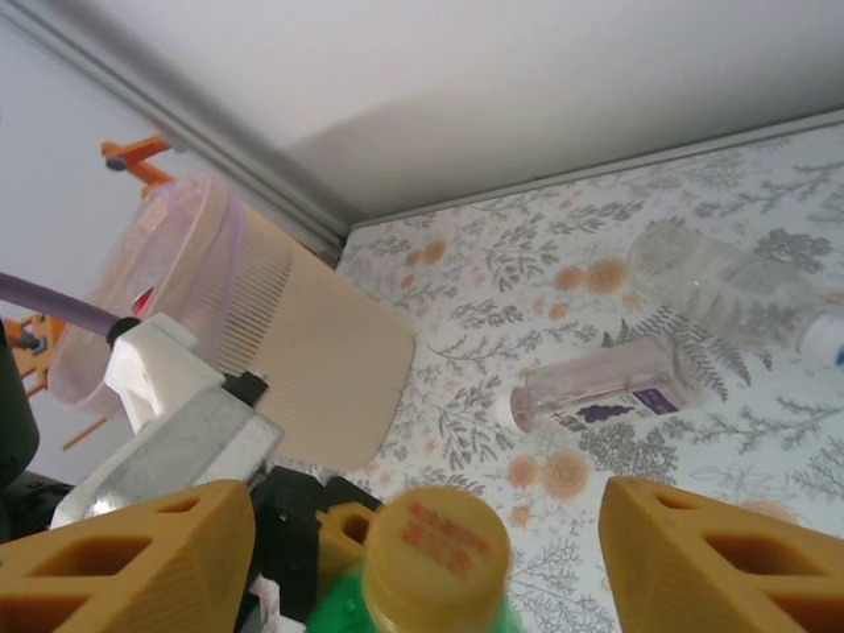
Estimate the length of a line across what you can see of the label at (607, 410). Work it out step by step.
Physical size ≈ 8.7 cm
Edge pixels: (553, 421), (666, 399)
Size in the image = sqrt((666 - 553)^2 + (421 - 399)^2) = 115 px
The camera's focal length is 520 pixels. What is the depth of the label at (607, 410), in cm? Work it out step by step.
Depth = focal length * physical size / size in the image = 520 * 8.7 / 115 = 39.3 cm
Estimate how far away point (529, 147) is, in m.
0.647
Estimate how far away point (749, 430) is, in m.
0.365
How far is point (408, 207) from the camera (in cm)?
88.5
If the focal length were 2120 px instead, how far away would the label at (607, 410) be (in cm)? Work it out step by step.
Depth = focal length * physical size / size in the image = 2120 * 8.7 / 115 = 160.4 cm
